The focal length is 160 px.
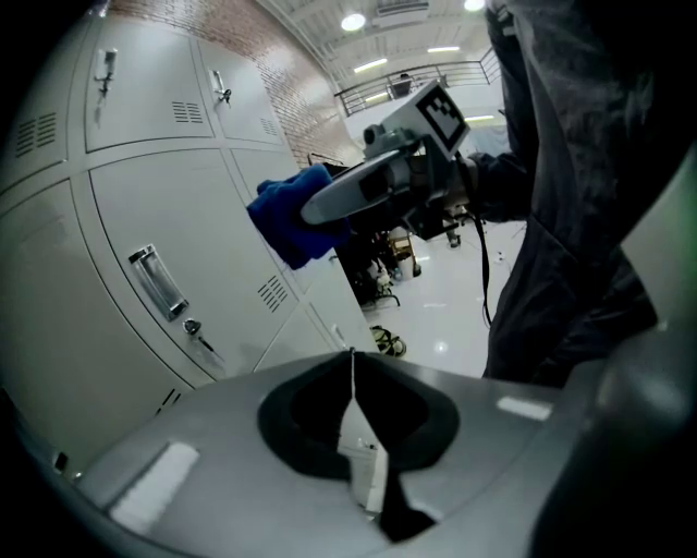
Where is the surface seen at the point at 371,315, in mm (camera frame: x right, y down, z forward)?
(179, 311, 1326)

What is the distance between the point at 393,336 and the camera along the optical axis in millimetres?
1132

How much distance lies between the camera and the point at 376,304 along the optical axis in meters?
1.403

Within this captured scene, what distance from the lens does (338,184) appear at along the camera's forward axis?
11.2cm

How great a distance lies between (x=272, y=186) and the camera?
4.30 inches

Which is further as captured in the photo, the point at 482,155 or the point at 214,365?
the point at 214,365

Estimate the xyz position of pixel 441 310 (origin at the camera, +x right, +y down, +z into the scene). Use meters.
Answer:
(0.705, 0.248, 1.160)

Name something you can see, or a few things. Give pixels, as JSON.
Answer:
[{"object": "key", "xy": [194, 328]}]

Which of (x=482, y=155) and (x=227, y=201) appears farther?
(x=227, y=201)

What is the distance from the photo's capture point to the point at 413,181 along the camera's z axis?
13.0 centimetres

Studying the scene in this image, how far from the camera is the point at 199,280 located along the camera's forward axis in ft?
0.625

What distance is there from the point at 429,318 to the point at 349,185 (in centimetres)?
124.4

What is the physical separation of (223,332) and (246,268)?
117 mm

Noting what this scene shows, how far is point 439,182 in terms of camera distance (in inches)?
4.75

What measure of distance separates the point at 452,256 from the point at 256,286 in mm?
1802

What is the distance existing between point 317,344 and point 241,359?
0.736 feet

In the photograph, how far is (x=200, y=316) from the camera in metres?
0.185

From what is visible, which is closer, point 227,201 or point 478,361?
point 227,201
